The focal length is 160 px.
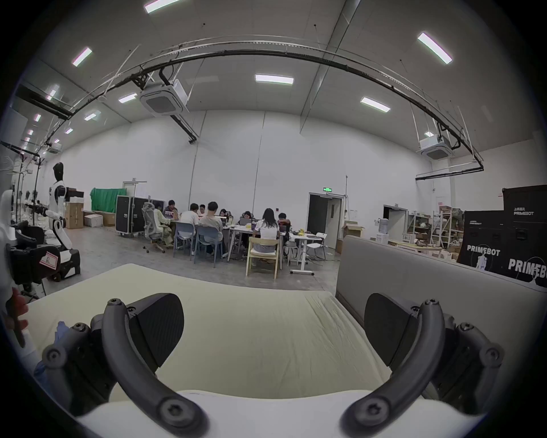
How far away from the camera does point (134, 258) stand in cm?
245.9

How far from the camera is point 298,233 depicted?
10.947 feet

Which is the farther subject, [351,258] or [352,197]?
[352,197]

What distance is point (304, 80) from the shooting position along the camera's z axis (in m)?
3.956

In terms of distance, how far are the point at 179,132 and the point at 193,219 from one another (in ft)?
16.908

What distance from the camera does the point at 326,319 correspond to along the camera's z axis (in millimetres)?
855

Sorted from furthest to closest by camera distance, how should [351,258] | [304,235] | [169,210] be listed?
[169,210]
[304,235]
[351,258]

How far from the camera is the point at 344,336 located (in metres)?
0.673

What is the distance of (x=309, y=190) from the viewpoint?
20.171 ft

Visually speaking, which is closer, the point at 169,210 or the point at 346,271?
the point at 346,271

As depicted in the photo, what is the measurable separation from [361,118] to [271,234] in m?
6.381

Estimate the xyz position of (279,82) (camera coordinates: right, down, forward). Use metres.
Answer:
(0.207, -4.498, 4.104)

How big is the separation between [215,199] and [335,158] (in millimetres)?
5144

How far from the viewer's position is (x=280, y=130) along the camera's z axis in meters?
6.027

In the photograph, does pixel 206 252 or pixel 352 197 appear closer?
pixel 206 252

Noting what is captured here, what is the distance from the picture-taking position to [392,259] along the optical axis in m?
0.641

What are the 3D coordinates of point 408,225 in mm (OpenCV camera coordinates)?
(7071, 325, 6613)

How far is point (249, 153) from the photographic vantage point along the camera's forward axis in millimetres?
5963

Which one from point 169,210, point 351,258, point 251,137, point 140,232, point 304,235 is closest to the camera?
point 351,258

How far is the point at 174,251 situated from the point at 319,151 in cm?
616.2

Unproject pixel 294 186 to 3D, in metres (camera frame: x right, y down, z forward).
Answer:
(0.797, -1.268, 6.102)

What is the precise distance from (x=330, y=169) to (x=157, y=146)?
7683 millimetres

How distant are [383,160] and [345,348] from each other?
8398 mm
